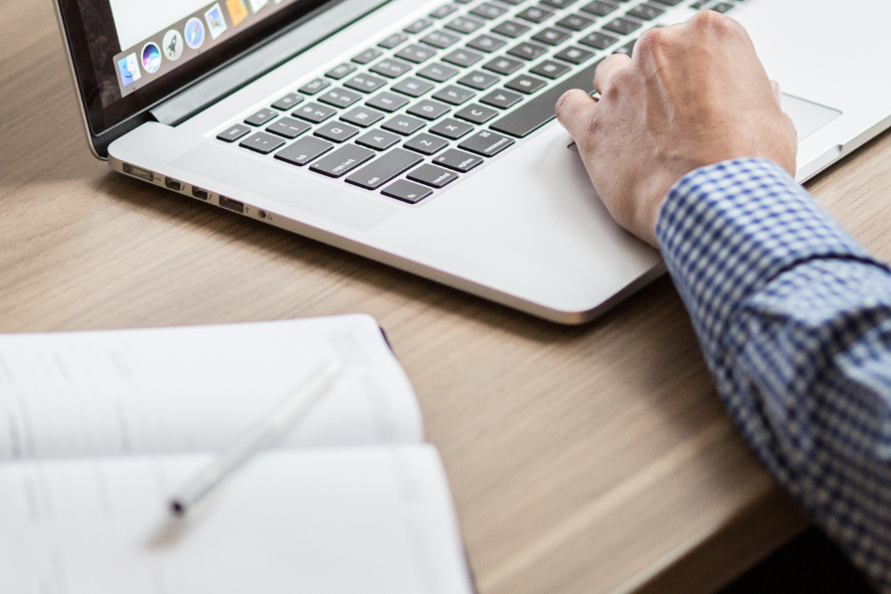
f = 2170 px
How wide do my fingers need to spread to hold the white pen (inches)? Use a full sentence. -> The real width of the white pen is roughly 0.4 inches.
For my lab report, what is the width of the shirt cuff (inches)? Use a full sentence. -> A grasp on the shirt cuff requires a jaw opening of about 2.9 inches.
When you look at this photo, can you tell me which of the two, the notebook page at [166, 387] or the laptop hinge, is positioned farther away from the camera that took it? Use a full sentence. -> In terms of distance to the camera, between the notebook page at [166, 387] and the laptop hinge the larger belongs to the laptop hinge.
